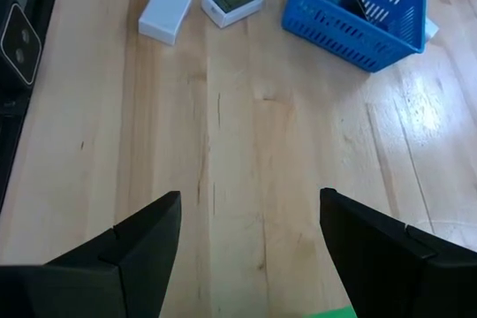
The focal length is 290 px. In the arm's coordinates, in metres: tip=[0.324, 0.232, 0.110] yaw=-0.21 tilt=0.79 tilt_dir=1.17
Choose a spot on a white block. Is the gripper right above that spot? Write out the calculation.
White block: pixel (152, 20)
Spot straight below the gripper: (212, 243)
Gap right in the picture ≈ -0.065 m
Gap up in the picture ≈ 0.192 m
Picture right, in the arm's axes = (cos(yaw), sin(yaw)) = (cos(-0.21), sin(-0.21)) = (0.978, -0.208)
Picture up, in the arm's axes = (-sin(yaw), cos(yaw)) = (0.208, 0.978)
Move = gap right × picture right + gap up × picture up = -0.065 × (0.978, -0.208) + 0.192 × (0.208, 0.978) = (-0.024, 0.201) m
Goal = tip + move = (0.324, 0.232) + (-0.024, 0.201) = (0.300, 0.433) m
Distance to move = √((-0.024)² + 0.201²) = 0.202 m
Lined up (within 0.02 m)? 0.202 ≥ 0.02, so no
